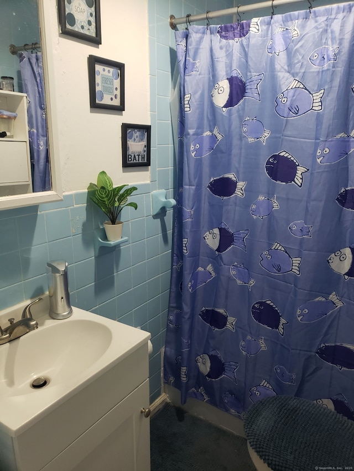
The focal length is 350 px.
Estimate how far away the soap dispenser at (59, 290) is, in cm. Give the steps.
Edges: (58, 261), (61, 319)
Actual size ≈ 21.1 cm
Apparent size = √((61 − 58)² + (319 − 261)²) = 58 px
Distance = focal length × actual size ÷ apparent size = 350 × 21.1 ÷ 58 = 127.3 cm
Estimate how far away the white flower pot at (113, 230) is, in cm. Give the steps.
Edges: (109, 221), (109, 241)
Actual size ≈ 8.3 cm
Apparent size = 241 − 221 = 20 px
Distance = focal length × actual size ÷ apparent size = 350 × 8.3 ÷ 20 = 145.3 cm
